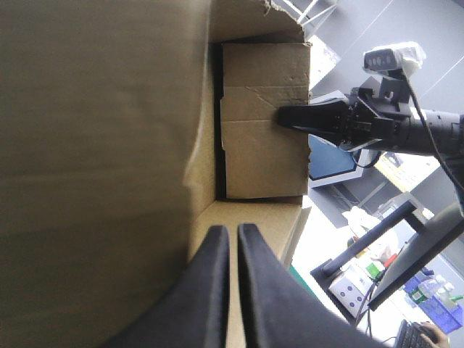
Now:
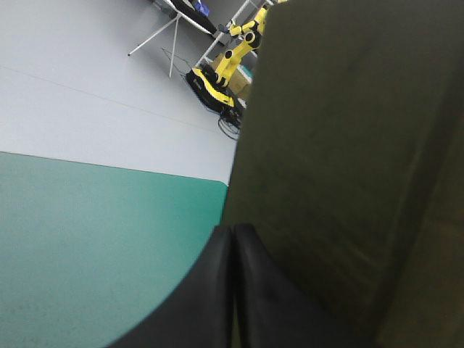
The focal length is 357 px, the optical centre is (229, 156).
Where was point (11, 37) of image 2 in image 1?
out of view
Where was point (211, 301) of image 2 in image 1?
on the gripper
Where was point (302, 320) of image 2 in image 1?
on the gripper
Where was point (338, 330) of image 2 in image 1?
on the gripper
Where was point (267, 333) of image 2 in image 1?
on the gripper
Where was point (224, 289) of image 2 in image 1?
on the gripper
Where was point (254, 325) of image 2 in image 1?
on the gripper
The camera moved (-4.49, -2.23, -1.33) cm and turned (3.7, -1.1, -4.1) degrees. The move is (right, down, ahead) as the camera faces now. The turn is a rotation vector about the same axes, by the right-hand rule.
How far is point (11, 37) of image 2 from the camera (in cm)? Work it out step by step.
In image 1: out of view, so can't triangulate
Depth ≈ 280.2 cm
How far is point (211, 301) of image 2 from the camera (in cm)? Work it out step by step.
In image 1: it moves with the camera, so can't triangulate
Depth ≈ 7.4 cm
